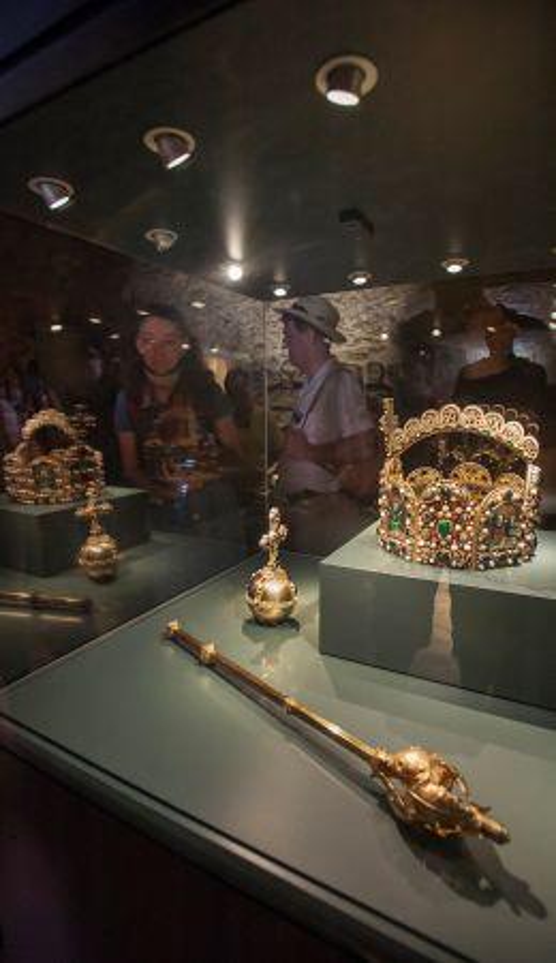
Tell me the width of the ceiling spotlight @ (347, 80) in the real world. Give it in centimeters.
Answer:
7.7
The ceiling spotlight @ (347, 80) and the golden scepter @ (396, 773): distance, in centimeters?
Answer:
91.6
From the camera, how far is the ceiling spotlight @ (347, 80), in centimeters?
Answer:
77.1
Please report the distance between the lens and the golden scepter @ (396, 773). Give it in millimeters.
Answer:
876
